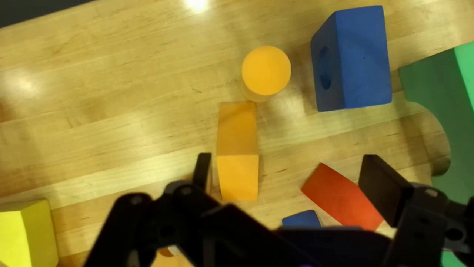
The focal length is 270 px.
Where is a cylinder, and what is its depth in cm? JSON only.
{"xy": [266, 72], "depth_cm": 20.8}
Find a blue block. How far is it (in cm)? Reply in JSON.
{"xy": [364, 59], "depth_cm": 20.5}
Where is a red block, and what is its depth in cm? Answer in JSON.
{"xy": [339, 197], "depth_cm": 24.7}
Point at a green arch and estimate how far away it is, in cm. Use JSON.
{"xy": [440, 96], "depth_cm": 22.9}
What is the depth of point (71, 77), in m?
0.290
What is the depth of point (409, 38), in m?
0.276
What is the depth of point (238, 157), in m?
0.236
